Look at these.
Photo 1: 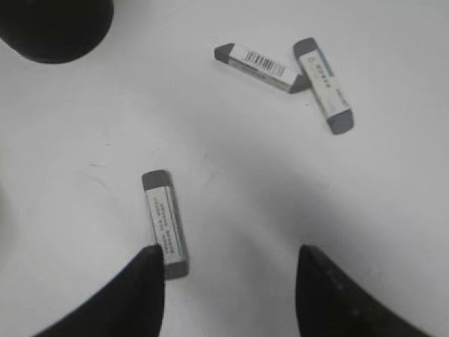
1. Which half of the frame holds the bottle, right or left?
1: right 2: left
2
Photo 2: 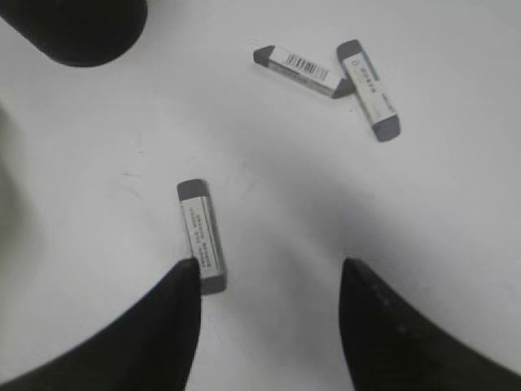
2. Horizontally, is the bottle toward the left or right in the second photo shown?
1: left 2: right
1
